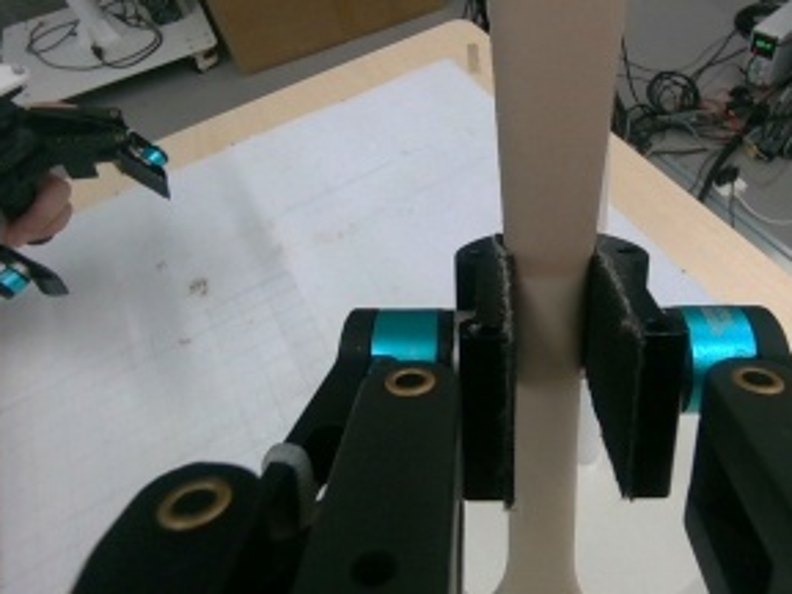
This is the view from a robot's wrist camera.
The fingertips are 29.1 cm off the table.
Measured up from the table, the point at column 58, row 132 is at 15.3 cm.
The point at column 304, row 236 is 0.0 cm above the table.
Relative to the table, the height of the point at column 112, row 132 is 14.4 cm.
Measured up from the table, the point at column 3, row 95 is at 19.5 cm.
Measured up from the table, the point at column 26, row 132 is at 16.3 cm.
